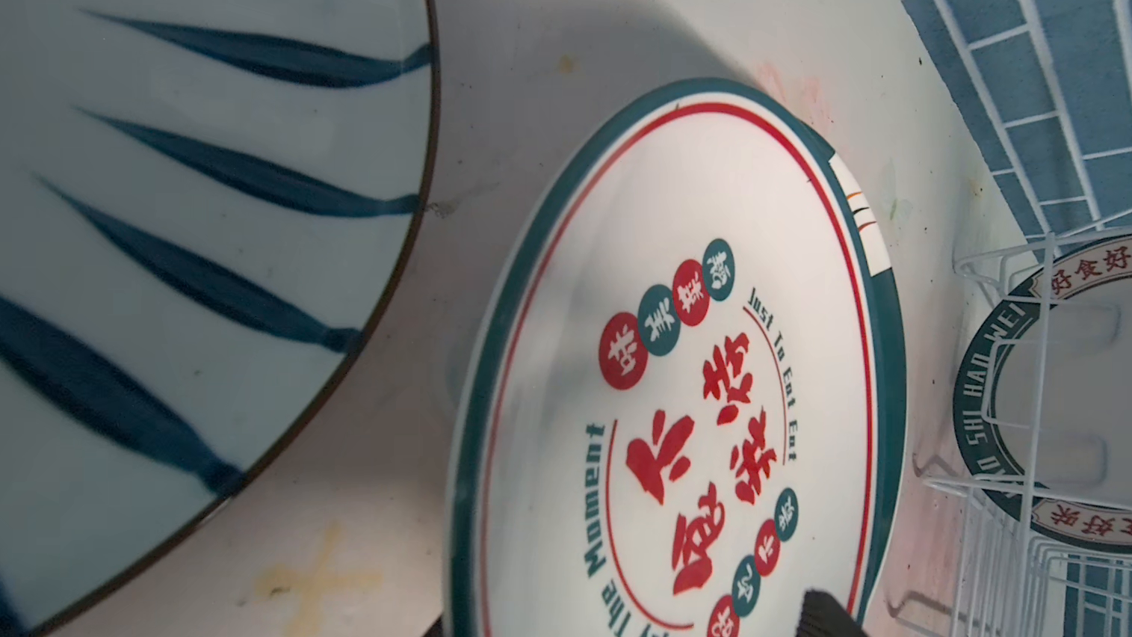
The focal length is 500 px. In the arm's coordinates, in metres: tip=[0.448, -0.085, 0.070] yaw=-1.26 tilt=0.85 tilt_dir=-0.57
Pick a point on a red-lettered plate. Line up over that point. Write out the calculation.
Red-lettered plate: at (677, 418)
Going straight down, the gripper lands at: (554, 570)
Error right in the picture ≈ 0.049 m
Error up in the picture ≈ 0.026 m
Picture right, in the arm's axes = (cos(yaw), sin(yaw)) = (cos(-1.26), sin(-1.26)) = (0.306, -0.952)
Picture up, in the arm's axes = (-sin(yaw), cos(yaw)) = (0.952, 0.306)
Move = error right × picture right + error up × picture up = 0.049 × (0.306, -0.952) + 0.026 × (0.952, 0.306) = (0.040, -0.039) m
Target = tip + move = (0.448, -0.085) + (0.040, -0.039) = (0.488, -0.124) m
Distance to move = √(0.040² + (-0.039)²) = 0.056 m
Already lined up (within 0.02 m)? 0.056 ≥ 0.02, so no
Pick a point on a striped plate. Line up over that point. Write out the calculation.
Striped plate: at (133, 146)
Going straight down, the gripper lands at: (554, 570)
Error right in the picture ≈ -0.072 m
Error up in the picture ≈ 0.081 m
Picture right, in the arm's axes = (cos(yaw), sin(yaw)) = (cos(-1.26), sin(-1.26)) = (0.306, -0.952)
Picture up, in the arm's axes = (-sin(yaw), cos(yaw)) = (0.952, 0.306)
Move = error right × picture right + error up × picture up = -0.072 × (0.306, -0.952) + 0.081 × (0.952, 0.306) = (0.055, 0.093) m
Target = tip + move = (0.448, -0.085) + (0.055, 0.093) = (0.503, 0.008) m
Distance to move = √(0.055² + 0.093²) = 0.108 m
Already lined up (within 0.02 m)? 0.108 ≥ 0.02, so no
